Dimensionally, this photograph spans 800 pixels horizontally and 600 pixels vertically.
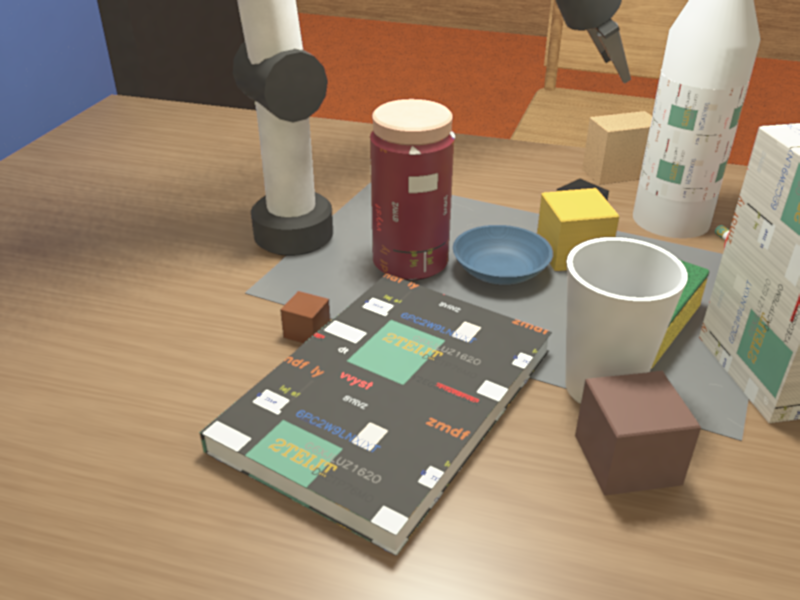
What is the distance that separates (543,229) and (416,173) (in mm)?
159

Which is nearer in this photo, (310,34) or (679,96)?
(679,96)

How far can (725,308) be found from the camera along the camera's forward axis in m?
0.578

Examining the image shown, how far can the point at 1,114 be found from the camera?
885 mm

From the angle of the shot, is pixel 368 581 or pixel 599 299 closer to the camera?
pixel 368 581

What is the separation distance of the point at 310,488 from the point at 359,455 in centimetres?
3.9

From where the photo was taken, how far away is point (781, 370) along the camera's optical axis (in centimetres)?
52.0

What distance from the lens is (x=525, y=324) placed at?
602 millimetres

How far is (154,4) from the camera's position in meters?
1.687

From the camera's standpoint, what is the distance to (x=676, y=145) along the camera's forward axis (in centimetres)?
70.5

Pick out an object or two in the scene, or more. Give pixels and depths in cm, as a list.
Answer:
- box (616, 147): 82.4 cm
- block (635, 432): 45.9 cm

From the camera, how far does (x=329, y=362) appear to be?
0.564 m

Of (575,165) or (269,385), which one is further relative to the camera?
(575,165)

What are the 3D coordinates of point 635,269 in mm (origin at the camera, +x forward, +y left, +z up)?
(546, -168, 22)

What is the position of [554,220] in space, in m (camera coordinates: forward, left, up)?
(0.686, -0.138, 0.071)

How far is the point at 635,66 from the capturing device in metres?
1.828

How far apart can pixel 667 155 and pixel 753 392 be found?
258 mm

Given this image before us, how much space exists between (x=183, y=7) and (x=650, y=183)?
1.420 metres
